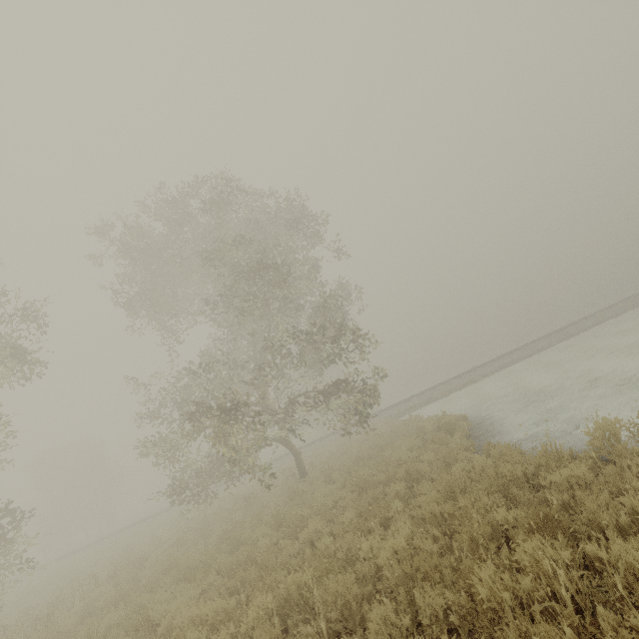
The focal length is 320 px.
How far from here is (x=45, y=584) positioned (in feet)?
53.8

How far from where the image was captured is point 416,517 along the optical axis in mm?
6469

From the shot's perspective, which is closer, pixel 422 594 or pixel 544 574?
pixel 544 574

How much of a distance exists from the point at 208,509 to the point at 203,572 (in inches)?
411

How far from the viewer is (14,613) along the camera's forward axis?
1381cm

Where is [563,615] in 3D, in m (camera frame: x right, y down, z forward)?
(2.41, 2.92, 3.15)

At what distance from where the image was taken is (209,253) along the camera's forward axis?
39.1ft

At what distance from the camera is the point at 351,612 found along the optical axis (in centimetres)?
442

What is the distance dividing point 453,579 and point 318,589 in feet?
7.09

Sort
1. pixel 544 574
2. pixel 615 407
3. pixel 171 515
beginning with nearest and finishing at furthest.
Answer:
pixel 544 574 < pixel 615 407 < pixel 171 515

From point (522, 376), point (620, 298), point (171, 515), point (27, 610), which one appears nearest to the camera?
point (27, 610)

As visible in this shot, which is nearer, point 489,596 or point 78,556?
point 489,596

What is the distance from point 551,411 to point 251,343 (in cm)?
1349

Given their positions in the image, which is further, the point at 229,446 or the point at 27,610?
the point at 27,610

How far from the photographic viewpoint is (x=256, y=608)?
4.79 metres

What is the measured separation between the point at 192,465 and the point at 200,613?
10182 mm

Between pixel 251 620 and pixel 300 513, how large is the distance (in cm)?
460

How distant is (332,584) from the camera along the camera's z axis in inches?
183

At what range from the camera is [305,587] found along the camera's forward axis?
16.9ft
